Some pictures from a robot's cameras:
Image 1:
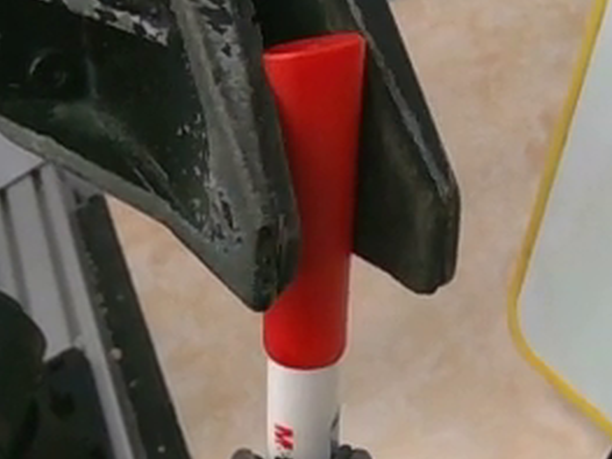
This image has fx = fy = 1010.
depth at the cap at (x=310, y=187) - 12.0 cm.
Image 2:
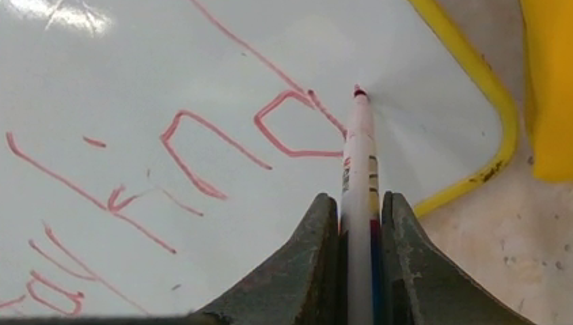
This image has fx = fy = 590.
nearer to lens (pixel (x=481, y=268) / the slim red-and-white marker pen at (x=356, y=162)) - The slim red-and-white marker pen at (x=356, y=162).
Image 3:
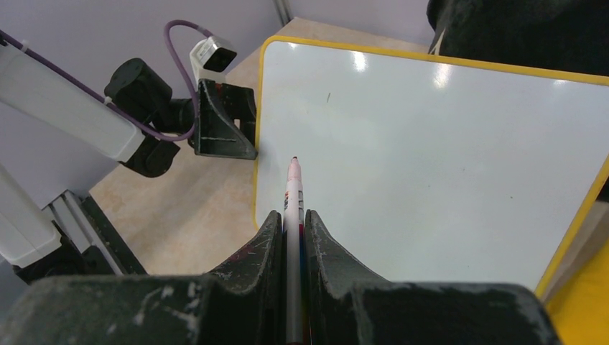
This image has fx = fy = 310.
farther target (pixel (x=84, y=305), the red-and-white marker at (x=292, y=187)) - The red-and-white marker at (x=292, y=187).
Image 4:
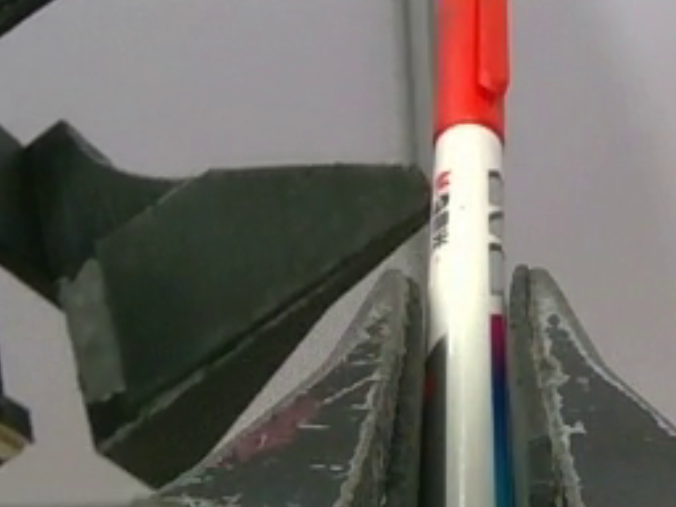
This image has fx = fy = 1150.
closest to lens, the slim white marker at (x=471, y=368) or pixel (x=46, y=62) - The slim white marker at (x=471, y=368).
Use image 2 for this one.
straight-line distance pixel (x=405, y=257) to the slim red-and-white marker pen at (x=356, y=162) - 6.4 cm.
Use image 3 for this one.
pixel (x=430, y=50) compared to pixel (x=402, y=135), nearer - Pixel (x=402, y=135).
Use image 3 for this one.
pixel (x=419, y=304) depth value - 3.2 cm.
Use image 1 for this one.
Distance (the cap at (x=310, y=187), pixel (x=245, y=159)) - 1.0 cm.
